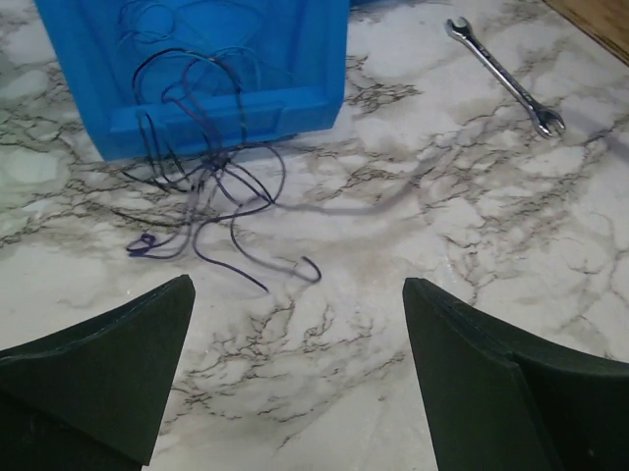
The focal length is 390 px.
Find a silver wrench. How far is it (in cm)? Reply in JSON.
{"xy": [548, 123], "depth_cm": 35.2}
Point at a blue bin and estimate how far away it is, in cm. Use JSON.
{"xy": [282, 46], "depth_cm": 30.2}
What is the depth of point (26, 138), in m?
0.253
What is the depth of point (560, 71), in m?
0.380
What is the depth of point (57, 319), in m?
0.225
